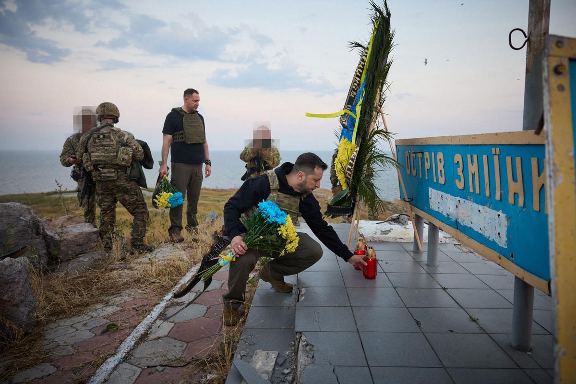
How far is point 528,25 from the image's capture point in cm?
340

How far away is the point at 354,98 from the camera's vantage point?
488 cm

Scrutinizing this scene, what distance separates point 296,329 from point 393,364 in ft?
2.73

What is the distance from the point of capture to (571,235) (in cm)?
137

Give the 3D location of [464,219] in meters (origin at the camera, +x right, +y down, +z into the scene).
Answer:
(1.72, 0.27, 3.37)

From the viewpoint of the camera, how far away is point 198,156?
650 cm

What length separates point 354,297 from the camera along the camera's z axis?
11.7 ft

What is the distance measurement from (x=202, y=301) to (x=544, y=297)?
12.4 ft

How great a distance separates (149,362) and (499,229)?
10.3 ft

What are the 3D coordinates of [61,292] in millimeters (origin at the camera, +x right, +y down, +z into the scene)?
(-2779, 1232, 4223)

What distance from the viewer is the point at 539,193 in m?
2.26

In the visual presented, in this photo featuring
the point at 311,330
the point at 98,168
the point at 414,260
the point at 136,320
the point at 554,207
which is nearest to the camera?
the point at 554,207

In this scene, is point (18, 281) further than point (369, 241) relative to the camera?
No

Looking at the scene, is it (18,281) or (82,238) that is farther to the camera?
(82,238)

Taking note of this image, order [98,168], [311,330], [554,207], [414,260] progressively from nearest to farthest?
[554,207] < [311,330] < [414,260] < [98,168]

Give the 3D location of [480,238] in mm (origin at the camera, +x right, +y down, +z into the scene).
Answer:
(1707, 416, 3061)

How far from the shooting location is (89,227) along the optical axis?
5.64 meters

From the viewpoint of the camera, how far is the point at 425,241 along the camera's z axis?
5.63 meters

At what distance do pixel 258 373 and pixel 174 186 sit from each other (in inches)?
174

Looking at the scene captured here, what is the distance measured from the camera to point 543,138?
2.15 meters

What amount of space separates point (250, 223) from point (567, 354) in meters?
2.50

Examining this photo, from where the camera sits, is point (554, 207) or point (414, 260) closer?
point (554, 207)

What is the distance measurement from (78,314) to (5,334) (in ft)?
2.38
